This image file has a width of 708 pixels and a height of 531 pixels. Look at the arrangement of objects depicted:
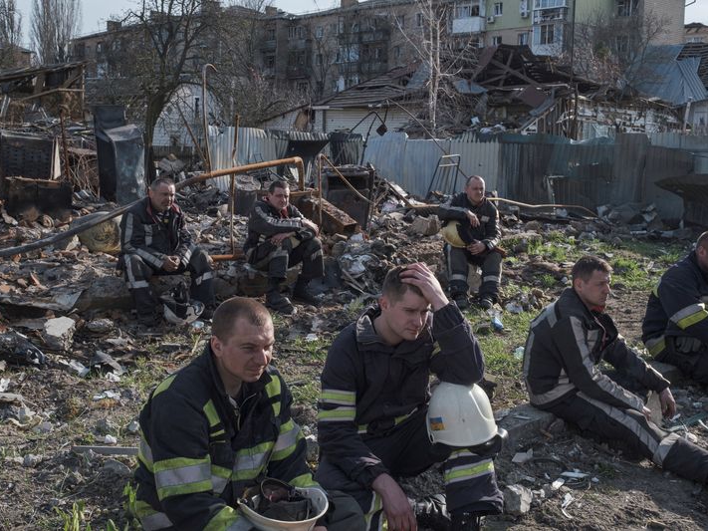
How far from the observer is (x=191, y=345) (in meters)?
7.28

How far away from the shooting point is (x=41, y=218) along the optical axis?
39.0 ft

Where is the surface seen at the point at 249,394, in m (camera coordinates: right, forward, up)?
(-0.43, 3.16, -0.53)

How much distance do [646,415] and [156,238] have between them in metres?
5.28

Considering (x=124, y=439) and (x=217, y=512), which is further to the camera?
(x=124, y=439)

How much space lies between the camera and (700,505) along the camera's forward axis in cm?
429

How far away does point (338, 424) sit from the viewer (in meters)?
3.67

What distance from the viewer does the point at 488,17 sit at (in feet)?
194

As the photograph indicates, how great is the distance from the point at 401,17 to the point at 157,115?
102 ft

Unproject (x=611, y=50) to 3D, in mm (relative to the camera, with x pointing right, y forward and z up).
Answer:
(15680, 46012, 13077)

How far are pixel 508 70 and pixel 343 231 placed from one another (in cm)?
2483

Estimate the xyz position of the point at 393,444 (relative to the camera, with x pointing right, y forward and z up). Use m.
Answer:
(0.21, 3.98, -0.94)

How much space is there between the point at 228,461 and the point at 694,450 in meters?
2.87

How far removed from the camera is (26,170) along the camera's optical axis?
12586 mm

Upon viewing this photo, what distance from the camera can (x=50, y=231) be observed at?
36.5ft

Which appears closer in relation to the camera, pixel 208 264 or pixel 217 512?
pixel 217 512

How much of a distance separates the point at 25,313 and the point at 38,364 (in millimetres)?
1144

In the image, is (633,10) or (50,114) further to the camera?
(633,10)

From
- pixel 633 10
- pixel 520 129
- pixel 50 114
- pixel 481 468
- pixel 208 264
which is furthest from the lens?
pixel 633 10

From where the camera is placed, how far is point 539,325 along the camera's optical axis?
494 centimetres

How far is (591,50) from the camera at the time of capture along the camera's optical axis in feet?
142

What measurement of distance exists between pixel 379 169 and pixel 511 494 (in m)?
18.3

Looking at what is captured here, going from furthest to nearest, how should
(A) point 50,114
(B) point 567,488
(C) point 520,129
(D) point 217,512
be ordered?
(C) point 520,129, (A) point 50,114, (B) point 567,488, (D) point 217,512
